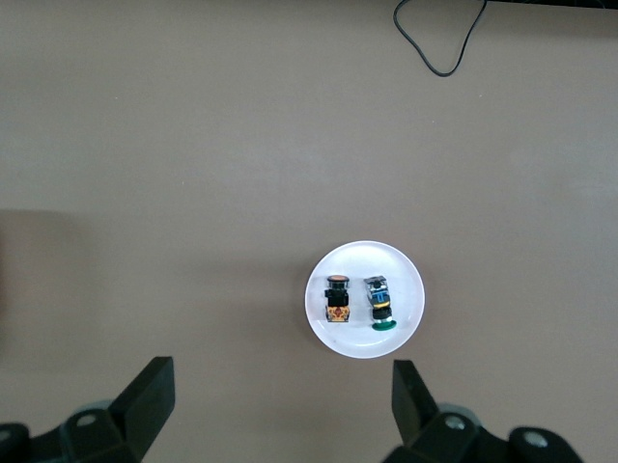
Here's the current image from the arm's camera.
### depth of the green switch at (379, 303)
Answer in cm. Reply in plain English.
Looking through the camera, the green switch at (379, 303) is about 55.8 centimeters away.

### please estimate depth for pixel (524, 83)
Answer in cm. Reply in plain English.
The distance between the lens and pixel (524, 83) is 57.7 centimeters.

### How far apart, point to point, are the green switch at (379, 303) and pixel (178, 46) in cm? Reply in plain English.
As the crow flies, the green switch at (379, 303) to pixel (178, 46) is 49.2 centimeters.

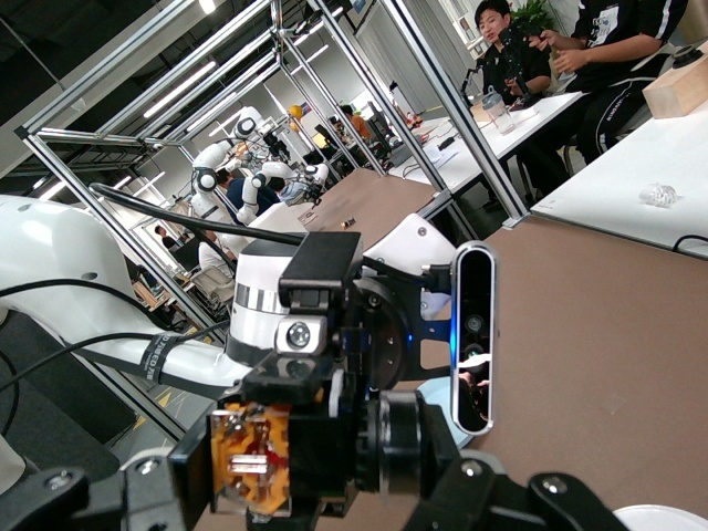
### depth of the switch at (249, 460)
Answer in cm. Reply in plain English.
Looking through the camera, the switch at (249, 460) is about 12.6 centimeters away.

### please estimate depth for pixel (667, 414)
Answer in cm. Reply in plain English.
The distance between the lens and pixel (667, 414) is 53.5 centimeters.

### How far apart, point to point, are pixel (667, 414) and pixel (416, 434) in cm? Reply in plain English.
As the crow flies, pixel (667, 414) to pixel (416, 434) is 57.0 centimeters.

